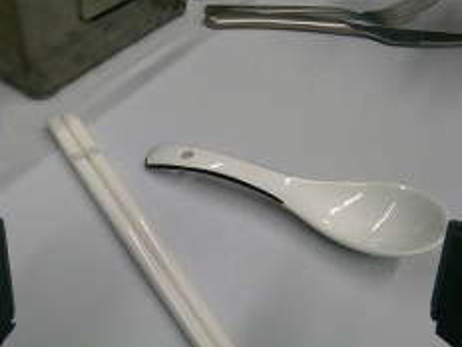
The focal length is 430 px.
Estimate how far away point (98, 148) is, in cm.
21.7
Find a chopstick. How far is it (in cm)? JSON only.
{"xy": [184, 304], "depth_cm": 16.9}
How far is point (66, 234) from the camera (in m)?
0.183
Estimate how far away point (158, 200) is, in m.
0.201
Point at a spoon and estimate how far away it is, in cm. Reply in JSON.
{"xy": [383, 220], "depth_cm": 19.8}
